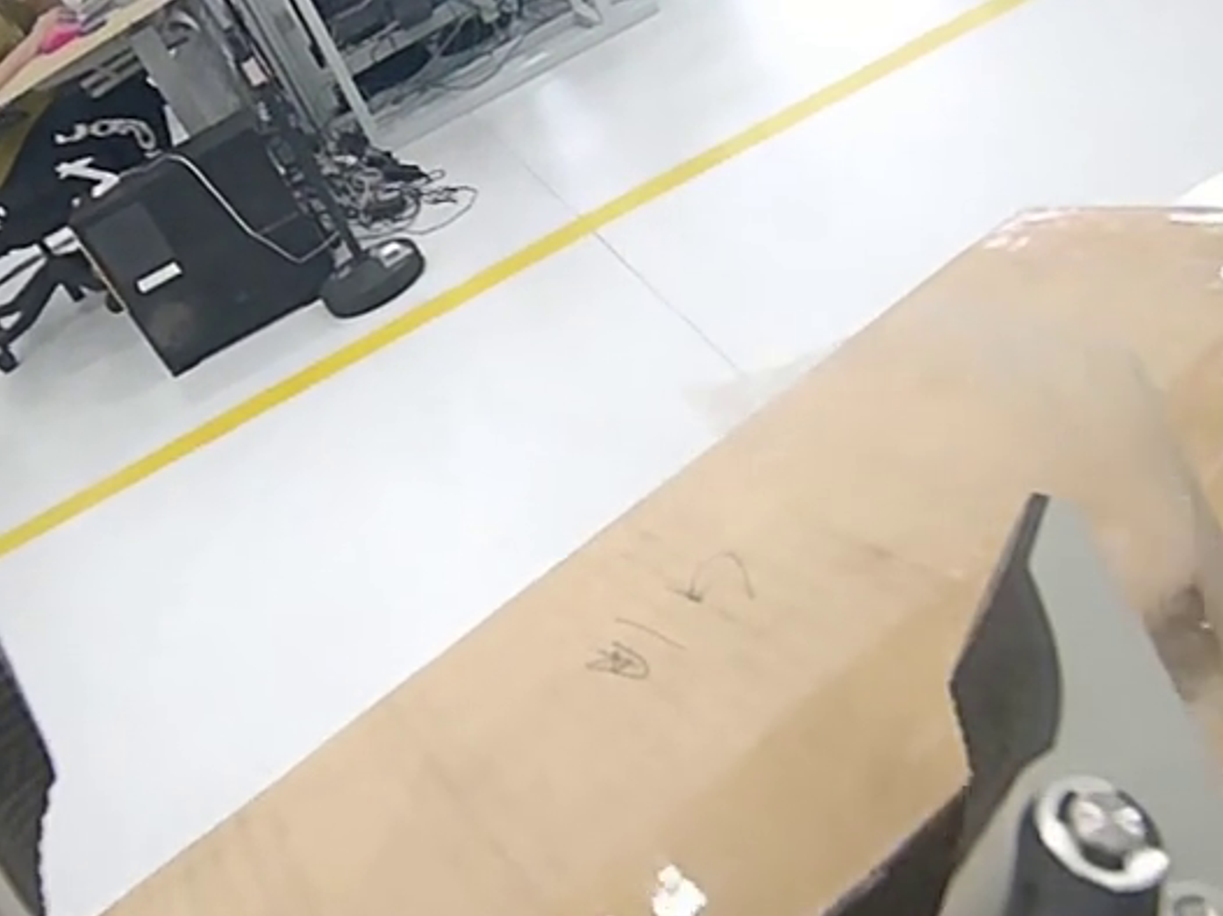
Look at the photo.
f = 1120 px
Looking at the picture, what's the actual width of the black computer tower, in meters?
0.5
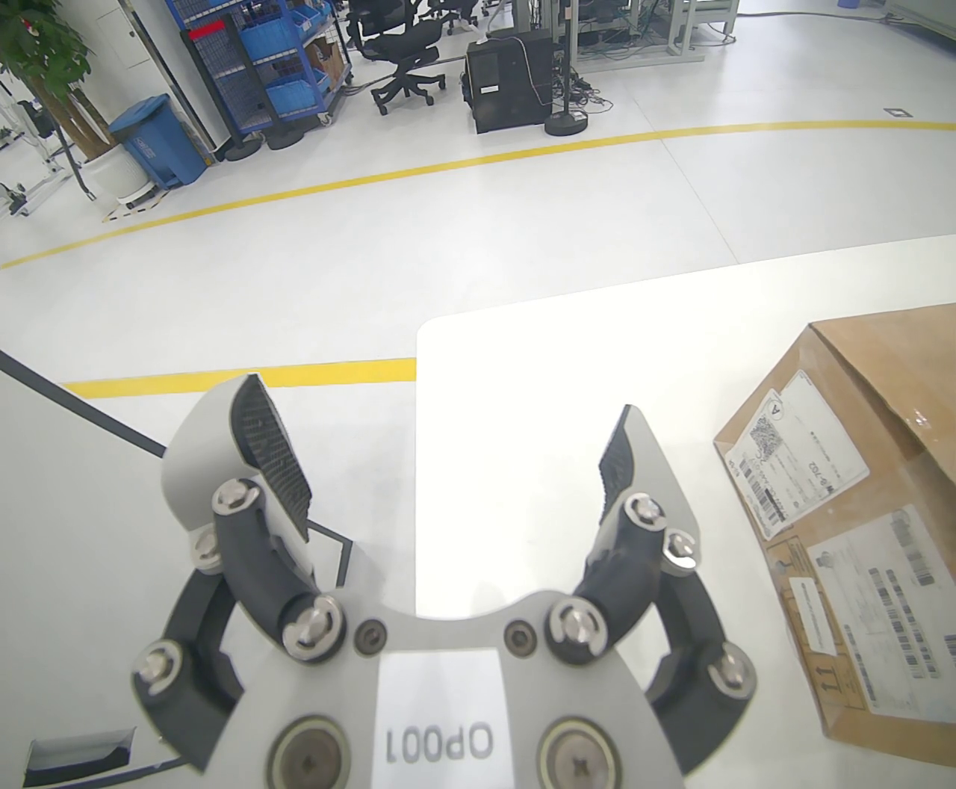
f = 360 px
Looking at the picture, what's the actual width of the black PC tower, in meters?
0.5
